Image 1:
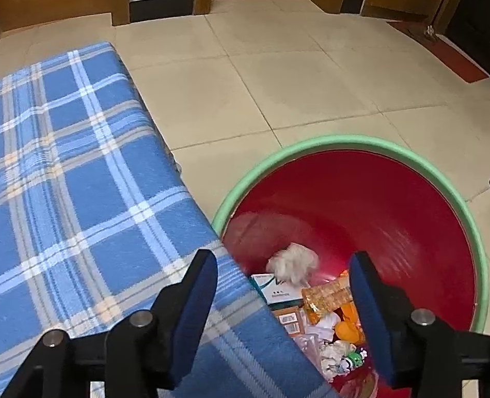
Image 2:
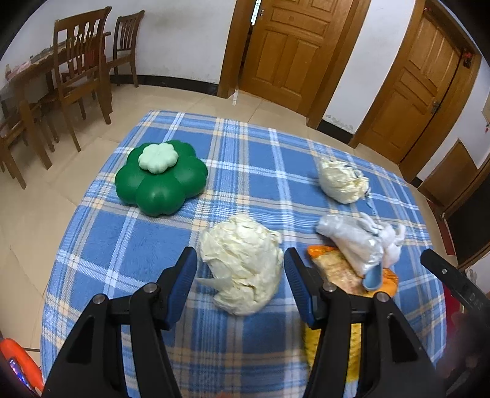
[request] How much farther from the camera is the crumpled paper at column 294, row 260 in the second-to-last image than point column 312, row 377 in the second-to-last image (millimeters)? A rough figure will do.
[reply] 271 mm.
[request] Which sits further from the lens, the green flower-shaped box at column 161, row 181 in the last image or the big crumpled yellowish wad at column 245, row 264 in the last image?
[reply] The green flower-shaped box.
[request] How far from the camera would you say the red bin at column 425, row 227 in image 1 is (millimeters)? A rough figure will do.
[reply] 284 mm.
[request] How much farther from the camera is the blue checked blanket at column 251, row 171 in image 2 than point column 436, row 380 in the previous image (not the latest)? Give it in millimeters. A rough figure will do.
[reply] 172 mm.
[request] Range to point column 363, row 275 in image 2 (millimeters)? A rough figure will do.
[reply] 136 mm.
